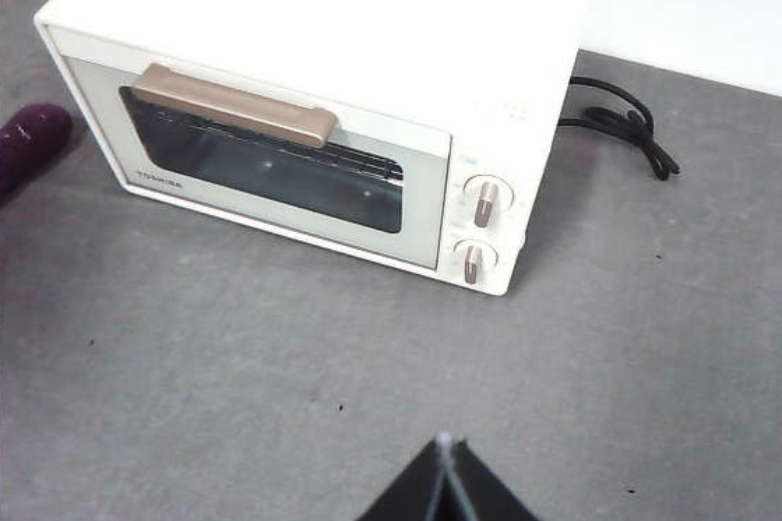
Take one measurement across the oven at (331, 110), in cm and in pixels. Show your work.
Actual span ≈ 36.7 cm
Endpoints: (40, 33), (542, 167)
Span in pixels = √((542 − 40)² + (167 − 33)²) = 520 px
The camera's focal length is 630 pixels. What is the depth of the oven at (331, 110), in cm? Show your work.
Depth = focal length × actual span ÷ span in pixels = 630 × 36.7 ÷ 520 = 44.5 cm
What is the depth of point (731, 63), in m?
0.759
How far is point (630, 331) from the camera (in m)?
0.593
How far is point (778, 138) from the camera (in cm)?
73.8
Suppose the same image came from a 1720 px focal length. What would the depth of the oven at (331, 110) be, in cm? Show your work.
Depth = focal length × actual span ÷ span in pixels = 1720 × 36.7 ÷ 520 = 121.4 cm
